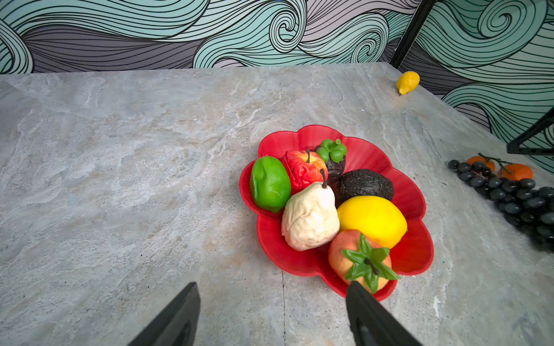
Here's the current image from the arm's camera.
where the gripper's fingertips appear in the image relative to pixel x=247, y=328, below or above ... above
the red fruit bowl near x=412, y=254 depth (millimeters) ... 230
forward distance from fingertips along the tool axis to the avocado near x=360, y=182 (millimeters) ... 179
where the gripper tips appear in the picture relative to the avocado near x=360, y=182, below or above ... below
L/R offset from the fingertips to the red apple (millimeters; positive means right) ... +42
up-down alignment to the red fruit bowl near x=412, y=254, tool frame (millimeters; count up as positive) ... -91
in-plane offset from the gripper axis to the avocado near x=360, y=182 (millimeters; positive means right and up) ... [+126, -40]
